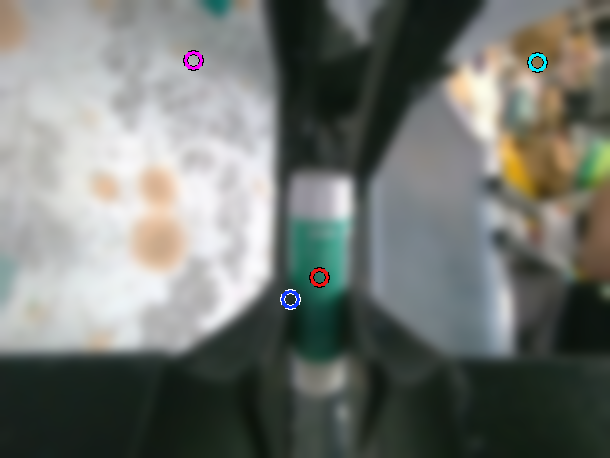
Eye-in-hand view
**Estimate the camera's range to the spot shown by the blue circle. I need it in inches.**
I'd estimate 4.8 inches.

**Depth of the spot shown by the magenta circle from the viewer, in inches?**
13.9 inches, roughly.

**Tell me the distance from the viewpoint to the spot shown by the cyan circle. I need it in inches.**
Close to 118.2 inches.

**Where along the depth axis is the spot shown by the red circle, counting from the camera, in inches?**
4.9 inches, roughly.

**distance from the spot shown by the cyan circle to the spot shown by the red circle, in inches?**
141.8 inches

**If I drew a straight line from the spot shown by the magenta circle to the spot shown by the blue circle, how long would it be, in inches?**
My estimate is 11.7 inches.

